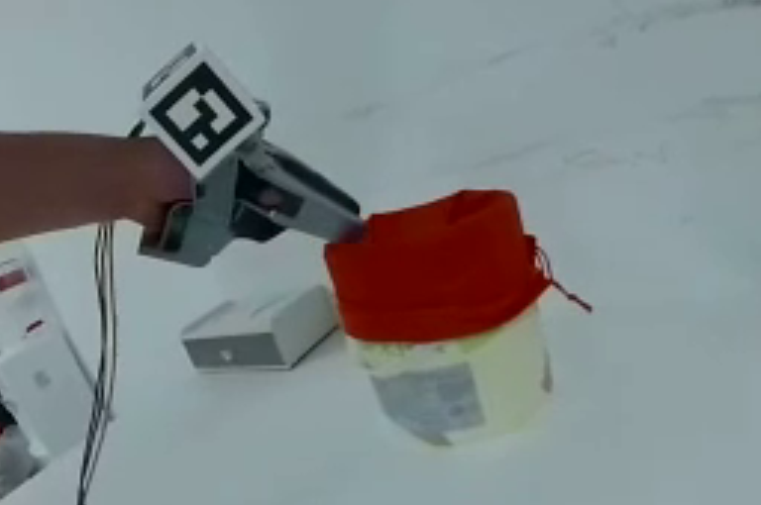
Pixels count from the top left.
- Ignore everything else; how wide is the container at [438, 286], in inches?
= 6.2
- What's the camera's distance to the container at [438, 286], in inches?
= 12.8
